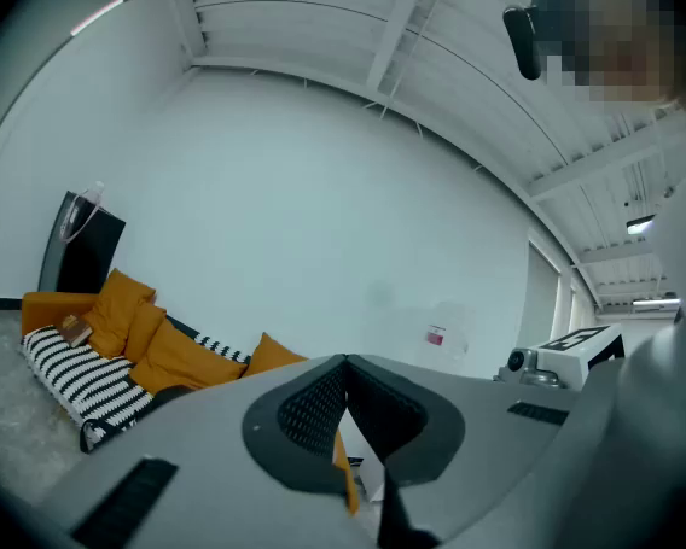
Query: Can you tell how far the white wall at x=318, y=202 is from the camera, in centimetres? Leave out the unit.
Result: 106.7
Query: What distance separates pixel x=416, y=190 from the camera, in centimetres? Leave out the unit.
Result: 122.0
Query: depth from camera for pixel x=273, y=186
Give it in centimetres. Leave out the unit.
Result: 102.1
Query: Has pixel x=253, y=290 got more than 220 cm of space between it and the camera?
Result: No
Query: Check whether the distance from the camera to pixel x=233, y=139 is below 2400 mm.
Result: Yes
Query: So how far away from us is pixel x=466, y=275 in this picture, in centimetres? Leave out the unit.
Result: 123.5
